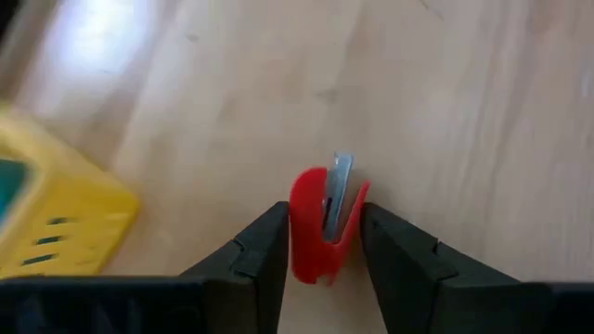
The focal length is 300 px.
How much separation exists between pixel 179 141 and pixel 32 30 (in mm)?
115

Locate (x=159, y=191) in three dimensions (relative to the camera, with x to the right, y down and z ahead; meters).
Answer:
(-0.064, 0.010, 0.136)

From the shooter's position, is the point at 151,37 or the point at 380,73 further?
the point at 151,37

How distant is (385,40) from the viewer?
0.13m

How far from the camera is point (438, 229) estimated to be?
0.12m

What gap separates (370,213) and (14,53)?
0.21 meters

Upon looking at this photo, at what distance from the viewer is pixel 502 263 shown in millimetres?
110

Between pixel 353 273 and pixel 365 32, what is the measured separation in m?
0.10

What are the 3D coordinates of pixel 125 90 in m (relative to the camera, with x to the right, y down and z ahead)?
(-0.086, -0.039, 0.148)

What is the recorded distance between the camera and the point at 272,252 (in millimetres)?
72

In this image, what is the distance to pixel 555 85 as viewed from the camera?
0.385 ft

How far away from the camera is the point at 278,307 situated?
87 millimetres

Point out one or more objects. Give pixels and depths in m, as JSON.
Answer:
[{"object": "small red stapler", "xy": [323, 223], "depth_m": 0.108}]

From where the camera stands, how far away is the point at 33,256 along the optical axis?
93 millimetres

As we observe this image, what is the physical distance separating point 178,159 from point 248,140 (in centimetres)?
3.4

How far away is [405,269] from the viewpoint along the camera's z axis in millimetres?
72

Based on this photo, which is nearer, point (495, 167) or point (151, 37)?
point (495, 167)
